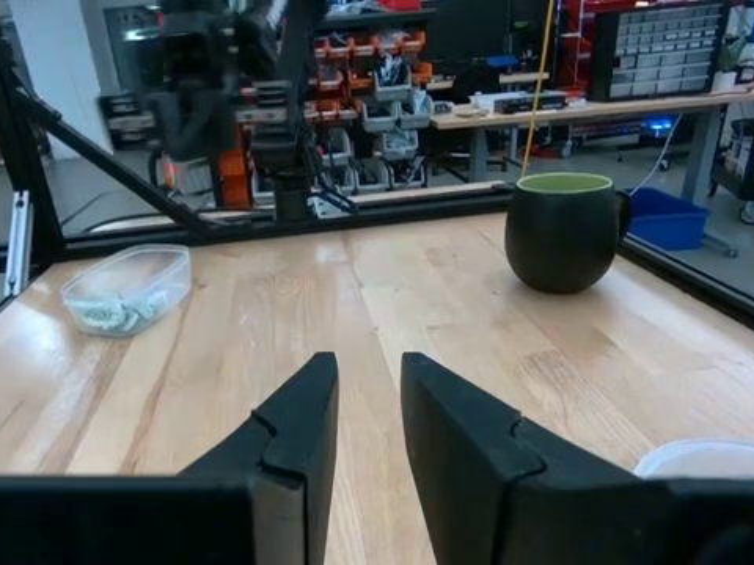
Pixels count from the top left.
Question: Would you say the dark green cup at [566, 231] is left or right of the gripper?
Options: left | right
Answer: right

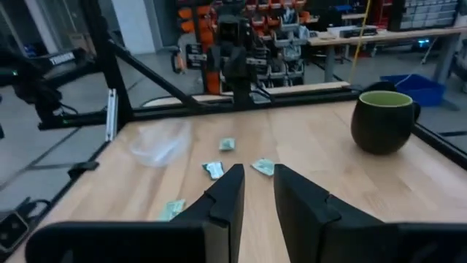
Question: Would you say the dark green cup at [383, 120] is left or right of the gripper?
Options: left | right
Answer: right

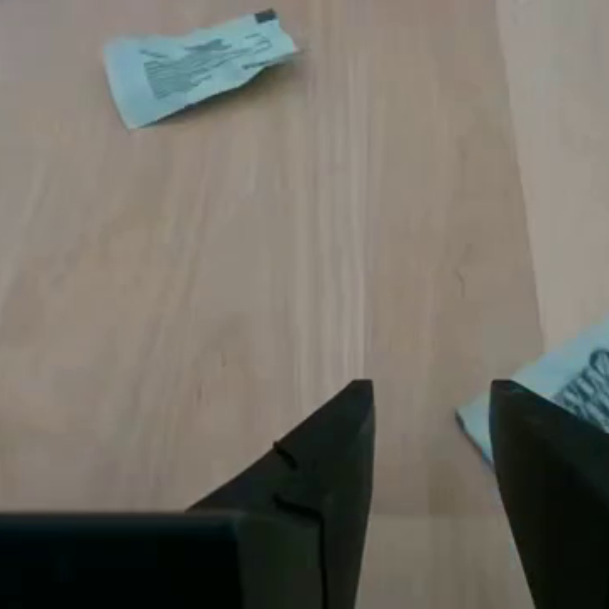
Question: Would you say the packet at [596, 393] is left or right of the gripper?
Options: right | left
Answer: right

